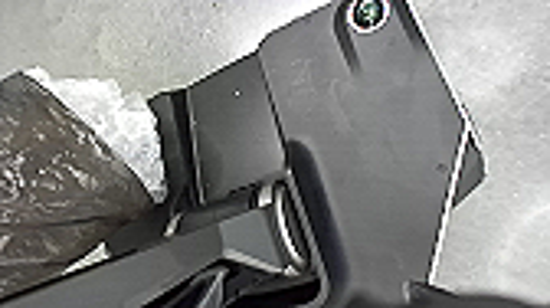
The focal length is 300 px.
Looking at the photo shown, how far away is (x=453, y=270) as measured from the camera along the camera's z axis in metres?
0.605

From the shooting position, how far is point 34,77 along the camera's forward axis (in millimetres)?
389

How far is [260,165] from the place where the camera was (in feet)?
1.610

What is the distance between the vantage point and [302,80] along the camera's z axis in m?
0.447

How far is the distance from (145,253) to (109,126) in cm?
25.8

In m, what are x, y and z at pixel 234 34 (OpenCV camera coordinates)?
(-0.111, -0.331, 0.816)

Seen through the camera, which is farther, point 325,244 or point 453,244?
point 453,244

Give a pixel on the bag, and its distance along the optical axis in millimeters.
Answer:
[67, 181], 348 millimeters

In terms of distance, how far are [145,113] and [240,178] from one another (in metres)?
0.182

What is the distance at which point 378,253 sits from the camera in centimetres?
36.9

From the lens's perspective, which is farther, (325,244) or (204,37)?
(204,37)

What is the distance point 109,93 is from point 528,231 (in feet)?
2.536

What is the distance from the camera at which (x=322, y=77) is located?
43.5 cm

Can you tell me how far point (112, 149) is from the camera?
416mm

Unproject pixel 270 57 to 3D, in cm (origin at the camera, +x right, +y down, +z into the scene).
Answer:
(-0.7, -15.7, 48.0)

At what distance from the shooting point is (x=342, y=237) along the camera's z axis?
384 millimetres

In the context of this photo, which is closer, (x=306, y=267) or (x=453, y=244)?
(x=306, y=267)

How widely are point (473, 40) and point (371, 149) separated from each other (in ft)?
1.360
